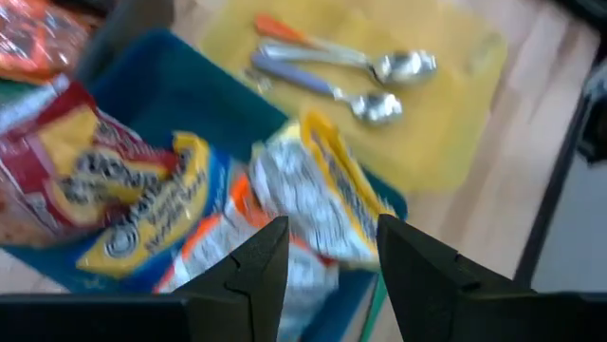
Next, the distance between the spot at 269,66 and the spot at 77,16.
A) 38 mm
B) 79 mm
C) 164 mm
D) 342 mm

C)

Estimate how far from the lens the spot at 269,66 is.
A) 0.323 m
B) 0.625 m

A)

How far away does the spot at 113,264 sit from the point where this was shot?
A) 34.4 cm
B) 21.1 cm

B)

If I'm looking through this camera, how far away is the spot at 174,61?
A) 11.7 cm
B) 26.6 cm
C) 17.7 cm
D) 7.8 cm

B)

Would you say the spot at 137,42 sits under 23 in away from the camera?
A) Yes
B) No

A)

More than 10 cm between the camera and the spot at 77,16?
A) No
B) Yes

B)

